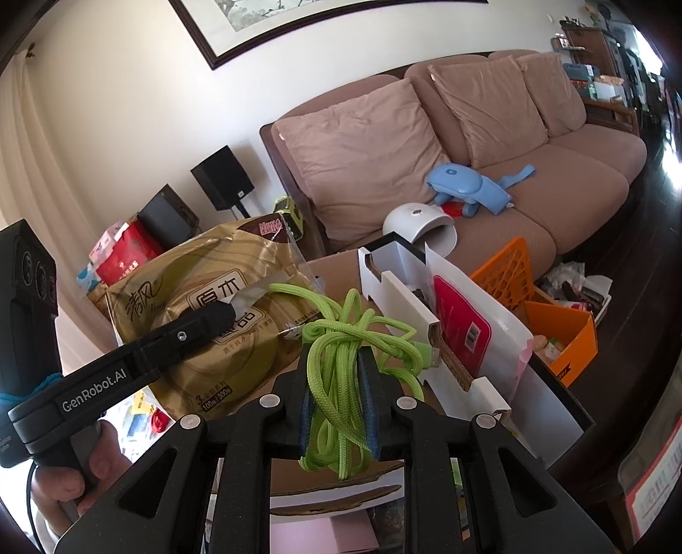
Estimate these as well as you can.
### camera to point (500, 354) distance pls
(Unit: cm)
Roughly 16.6 centimetres from the viewpoint.

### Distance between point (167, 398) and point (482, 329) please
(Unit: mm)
219 millimetres

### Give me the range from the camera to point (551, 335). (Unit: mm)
About 436 millimetres.

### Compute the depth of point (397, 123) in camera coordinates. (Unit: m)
Its depth is about 0.778 metres.

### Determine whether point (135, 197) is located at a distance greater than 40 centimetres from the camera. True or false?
true

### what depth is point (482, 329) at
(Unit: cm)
18.5 centimetres from the camera.

